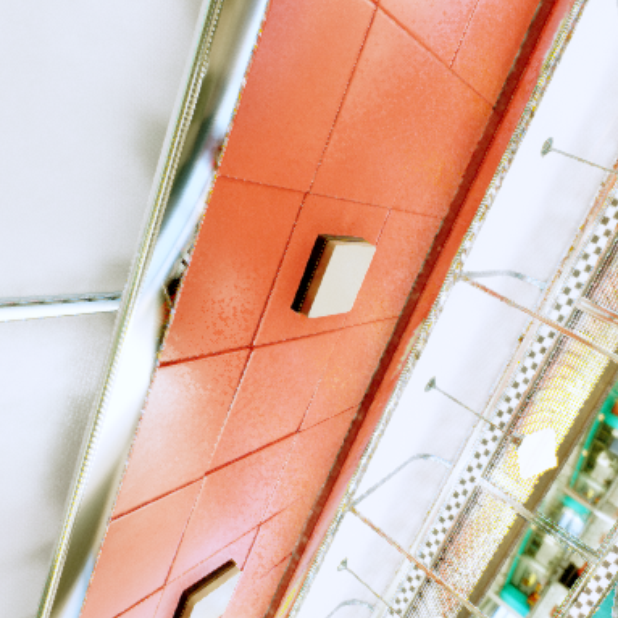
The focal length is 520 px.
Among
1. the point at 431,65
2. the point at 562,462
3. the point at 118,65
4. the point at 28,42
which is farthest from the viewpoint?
the point at 562,462

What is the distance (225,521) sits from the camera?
9.08 ft

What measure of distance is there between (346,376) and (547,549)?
319 centimetres

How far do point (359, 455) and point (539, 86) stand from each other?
248cm

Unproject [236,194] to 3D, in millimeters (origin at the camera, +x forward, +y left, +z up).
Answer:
(1672, 218, 365)

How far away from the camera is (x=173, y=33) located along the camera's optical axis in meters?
1.13

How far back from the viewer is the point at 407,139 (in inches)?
88.3

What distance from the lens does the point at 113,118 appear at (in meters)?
1.13

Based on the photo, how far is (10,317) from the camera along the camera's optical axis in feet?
3.84

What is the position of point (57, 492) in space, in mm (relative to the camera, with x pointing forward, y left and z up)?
(1578, 696, -518)

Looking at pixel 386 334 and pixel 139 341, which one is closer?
pixel 139 341

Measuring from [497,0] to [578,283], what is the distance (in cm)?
278

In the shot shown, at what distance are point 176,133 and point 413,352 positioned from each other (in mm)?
2288

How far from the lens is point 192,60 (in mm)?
1106

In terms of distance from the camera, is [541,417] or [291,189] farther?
[541,417]

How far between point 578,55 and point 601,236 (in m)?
1.65

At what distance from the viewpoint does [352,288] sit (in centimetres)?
234

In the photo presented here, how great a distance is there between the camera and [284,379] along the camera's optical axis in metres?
2.49

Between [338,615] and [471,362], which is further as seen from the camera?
[338,615]

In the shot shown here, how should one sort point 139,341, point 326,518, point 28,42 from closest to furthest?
point 28,42, point 139,341, point 326,518

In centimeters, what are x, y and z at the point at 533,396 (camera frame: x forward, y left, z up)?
(461, -211, -81)

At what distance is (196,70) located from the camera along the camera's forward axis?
3.64 ft

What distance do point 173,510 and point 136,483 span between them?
0.37 meters
